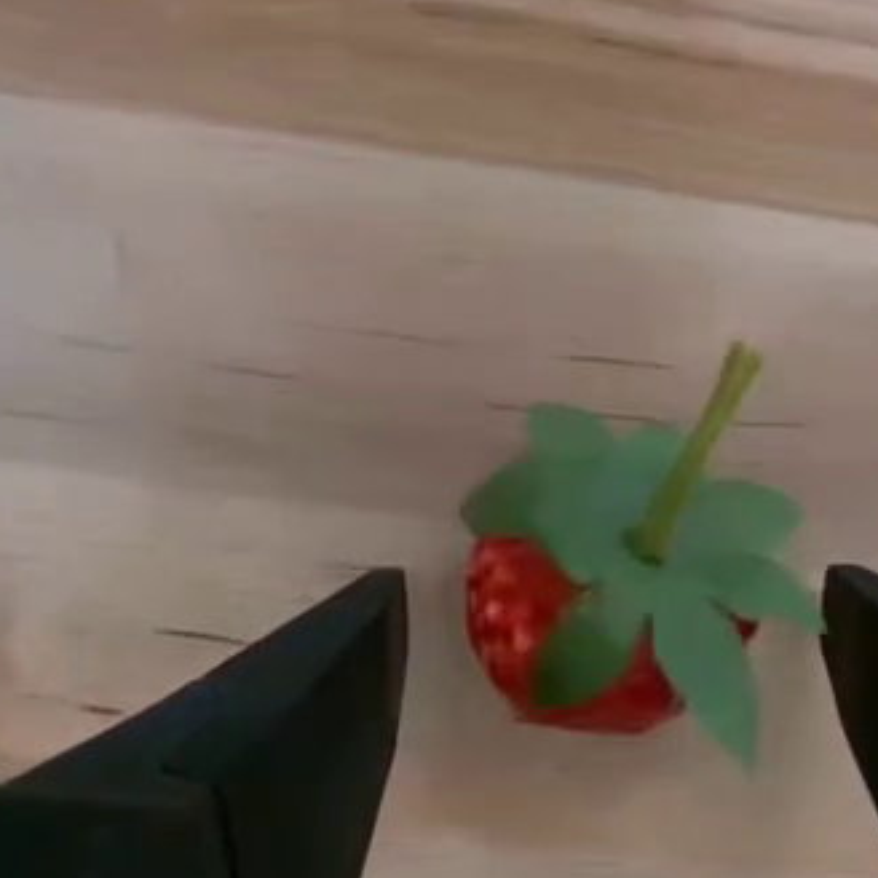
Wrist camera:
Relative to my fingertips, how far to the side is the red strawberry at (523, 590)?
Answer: Something like 1.3 centimeters left.
